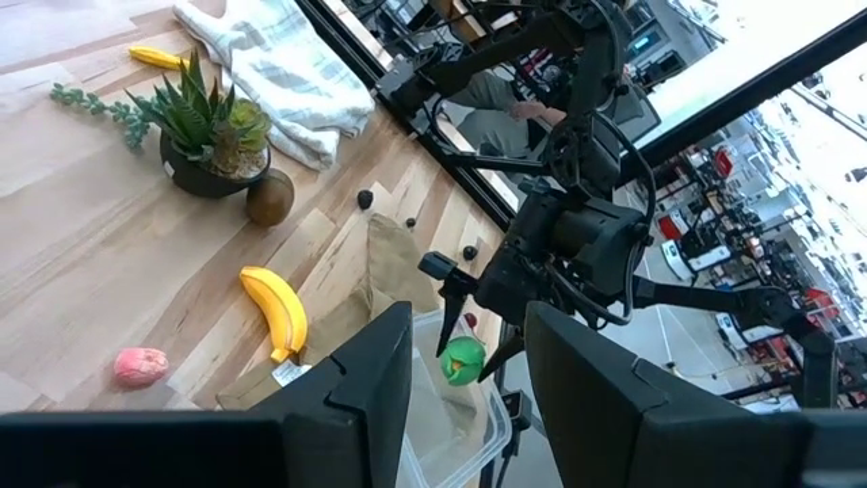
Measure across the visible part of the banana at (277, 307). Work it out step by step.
Physical size ≈ 8.9 cm
Opposite edges: (261, 268), (295, 352)
Size in the image = √((295 − 261)² + (352 − 268)²) = 91 px
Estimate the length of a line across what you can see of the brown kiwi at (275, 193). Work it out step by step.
Physical size ≈ 5.9 cm
Opposite edges: (251, 218), (290, 179)
Size in the image = √((290 − 251)² + (218 − 179)²) = 55 px
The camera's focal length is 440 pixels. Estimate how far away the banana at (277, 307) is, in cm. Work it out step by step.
Distance = focal length × physical size ÷ size in the image = 440 × 8.9 ÷ 91 = 43.0 cm
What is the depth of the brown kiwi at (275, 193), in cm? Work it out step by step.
Distance = focal length × physical size ÷ size in the image = 440 × 5.9 ÷ 55 = 47.2 cm
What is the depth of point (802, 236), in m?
4.386
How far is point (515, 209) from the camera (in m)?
1.059
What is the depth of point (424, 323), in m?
0.514
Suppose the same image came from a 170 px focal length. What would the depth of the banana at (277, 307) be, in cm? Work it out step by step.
Distance = focal length × physical size ÷ size in the image = 170 × 8.9 ÷ 91 = 16.6 cm
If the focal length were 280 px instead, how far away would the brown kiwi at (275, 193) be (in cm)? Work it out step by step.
Distance = focal length × physical size ÷ size in the image = 280 × 5.9 ÷ 55 = 30.0 cm
